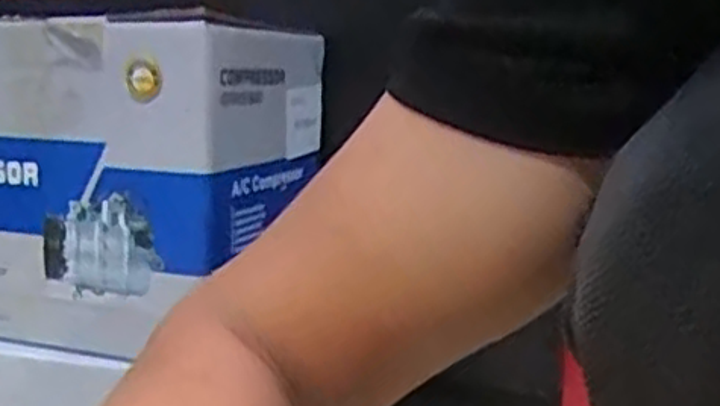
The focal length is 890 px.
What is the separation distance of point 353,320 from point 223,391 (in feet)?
0.155

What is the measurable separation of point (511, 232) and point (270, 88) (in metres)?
0.369

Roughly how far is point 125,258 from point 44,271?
0.233 ft

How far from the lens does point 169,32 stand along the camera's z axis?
21.25 inches

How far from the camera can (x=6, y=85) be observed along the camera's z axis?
1.882 feet

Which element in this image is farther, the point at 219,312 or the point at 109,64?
the point at 109,64

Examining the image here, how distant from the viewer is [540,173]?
26.0 cm

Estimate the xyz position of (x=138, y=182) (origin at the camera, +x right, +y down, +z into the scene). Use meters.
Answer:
(-0.139, -0.013, 0.556)

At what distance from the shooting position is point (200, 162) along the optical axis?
1.771 ft

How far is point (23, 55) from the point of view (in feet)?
1.834

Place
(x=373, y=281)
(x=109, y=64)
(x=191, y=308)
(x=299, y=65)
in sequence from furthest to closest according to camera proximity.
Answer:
(x=299, y=65), (x=109, y=64), (x=191, y=308), (x=373, y=281)

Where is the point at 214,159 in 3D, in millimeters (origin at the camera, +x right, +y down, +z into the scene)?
(-89, -27, 544)

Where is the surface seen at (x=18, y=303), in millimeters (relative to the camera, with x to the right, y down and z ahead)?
(-232, 68, 592)

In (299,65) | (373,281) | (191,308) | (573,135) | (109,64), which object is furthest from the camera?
(299,65)

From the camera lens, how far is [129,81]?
540 mm

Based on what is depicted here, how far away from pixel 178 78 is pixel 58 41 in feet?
0.261

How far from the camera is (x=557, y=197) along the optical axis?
0.261 metres

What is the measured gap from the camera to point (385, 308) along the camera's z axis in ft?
0.930

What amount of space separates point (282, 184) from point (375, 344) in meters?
0.364

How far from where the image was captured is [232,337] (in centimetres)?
29.3

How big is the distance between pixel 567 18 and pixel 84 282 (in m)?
0.417

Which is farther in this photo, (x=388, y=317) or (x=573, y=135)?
(x=388, y=317)

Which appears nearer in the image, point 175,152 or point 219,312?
point 219,312
